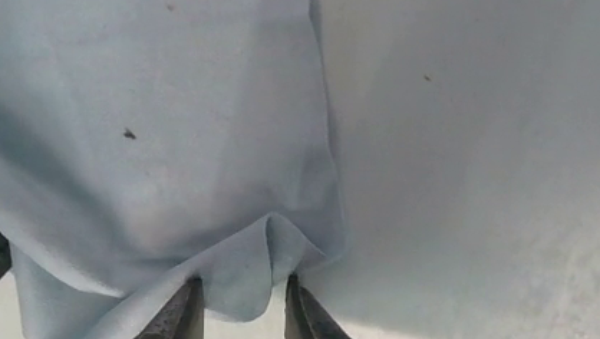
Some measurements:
### closer one? the spot at (452, 89) / the spot at (203, 246)
Use a full sentence.
Comparing the spot at (452, 89) with the spot at (203, 246), the nearer to the camera is the spot at (452, 89).

### How far is the spot at (264, 12) from the cloth at (109, 85)? Use a full sentence.
Measured point to point, the spot at (264, 12) and the cloth at (109, 85) are 4.2cm apart.

### What is the depth value of the cloth at (109, 85)? Use a full sentence.
The depth at the cloth at (109, 85) is 14.4cm.

### What depth does the camera see the spot at (102, 171) at? Use a full sentence.
From where the picture was taken, the spot at (102, 171) is about 15.3cm away.

### Is the spot at (131, 263) or is the spot at (474, 244) the farther one from the camera? Use a full sentence.
Seen from the camera, of the spot at (131, 263) and the spot at (474, 244) the further one is the spot at (131, 263).

